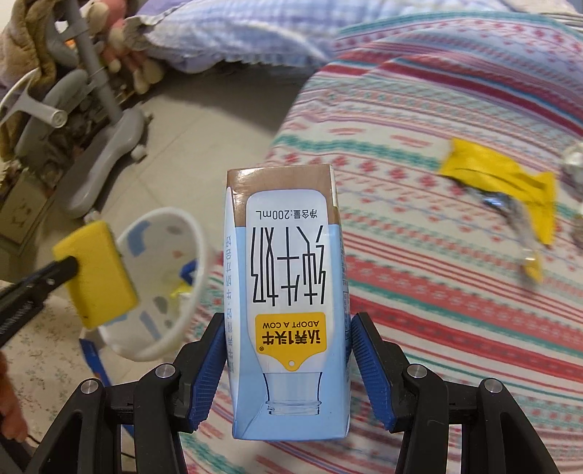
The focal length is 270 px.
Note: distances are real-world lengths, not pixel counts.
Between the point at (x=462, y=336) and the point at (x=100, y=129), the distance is 164.9 cm.
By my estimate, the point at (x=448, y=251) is 18.3 cm from the camera.
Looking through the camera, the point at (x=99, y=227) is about 19.8 cm away.
